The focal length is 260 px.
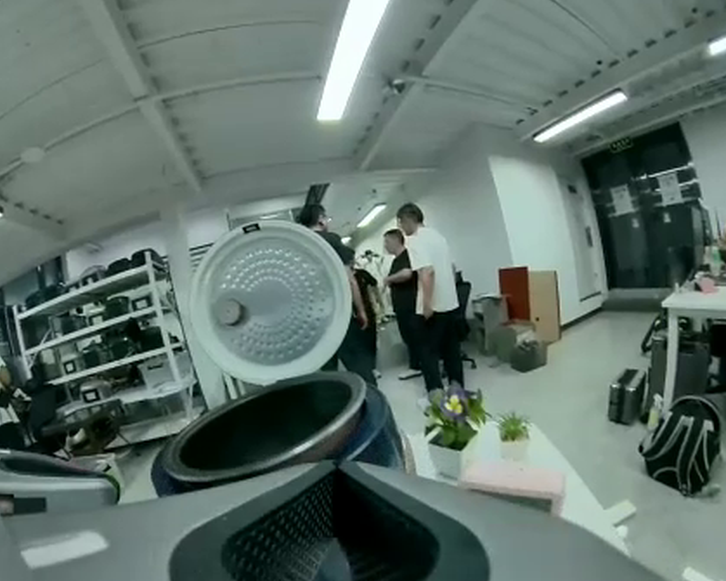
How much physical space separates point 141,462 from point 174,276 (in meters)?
2.03

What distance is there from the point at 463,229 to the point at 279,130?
2603 mm

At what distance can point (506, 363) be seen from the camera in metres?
2.58

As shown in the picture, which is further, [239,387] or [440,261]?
[239,387]

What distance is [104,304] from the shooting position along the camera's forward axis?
2138mm

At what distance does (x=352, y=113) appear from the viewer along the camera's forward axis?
2521mm

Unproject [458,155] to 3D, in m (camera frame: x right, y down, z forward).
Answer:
(1.279, -1.837, 3.365)

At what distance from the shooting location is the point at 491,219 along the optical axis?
313.3cm

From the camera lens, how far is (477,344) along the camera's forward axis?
317.6 cm

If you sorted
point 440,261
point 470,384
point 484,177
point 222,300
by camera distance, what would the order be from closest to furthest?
point 222,300, point 440,261, point 470,384, point 484,177

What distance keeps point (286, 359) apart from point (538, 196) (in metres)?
3.97

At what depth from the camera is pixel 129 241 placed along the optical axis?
150.46 inches

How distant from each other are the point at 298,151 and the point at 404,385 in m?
2.93

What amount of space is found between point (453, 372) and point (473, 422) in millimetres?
1853

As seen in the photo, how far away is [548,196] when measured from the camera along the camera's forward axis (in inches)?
128.60

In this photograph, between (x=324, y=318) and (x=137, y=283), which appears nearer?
(x=324, y=318)

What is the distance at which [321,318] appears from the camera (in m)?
0.41

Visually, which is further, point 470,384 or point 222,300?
point 470,384

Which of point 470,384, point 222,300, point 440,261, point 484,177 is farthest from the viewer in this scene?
point 484,177

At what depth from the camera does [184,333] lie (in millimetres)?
2588

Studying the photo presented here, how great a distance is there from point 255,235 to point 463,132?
3.70m

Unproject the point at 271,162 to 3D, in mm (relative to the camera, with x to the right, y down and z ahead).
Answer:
(-1088, -1600, 3026)

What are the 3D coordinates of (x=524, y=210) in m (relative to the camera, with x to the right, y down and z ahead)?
(2.014, -1.047, 3.069)
